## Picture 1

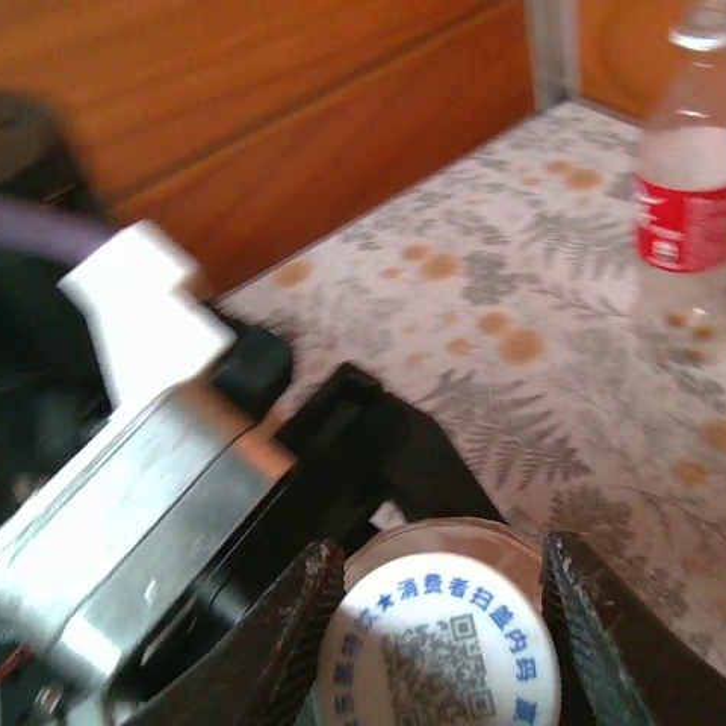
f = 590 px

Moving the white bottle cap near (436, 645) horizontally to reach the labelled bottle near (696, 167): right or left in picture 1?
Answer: right
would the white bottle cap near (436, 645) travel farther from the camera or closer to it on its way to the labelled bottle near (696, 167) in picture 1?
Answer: farther
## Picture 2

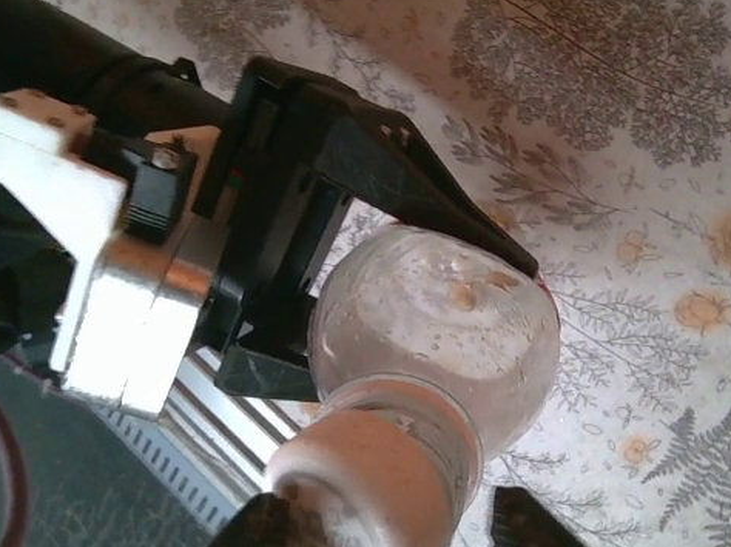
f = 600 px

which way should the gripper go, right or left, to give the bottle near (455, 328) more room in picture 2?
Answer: left
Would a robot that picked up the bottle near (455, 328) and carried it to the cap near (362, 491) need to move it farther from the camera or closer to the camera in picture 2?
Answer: closer
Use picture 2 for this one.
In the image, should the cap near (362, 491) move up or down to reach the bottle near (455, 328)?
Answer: up
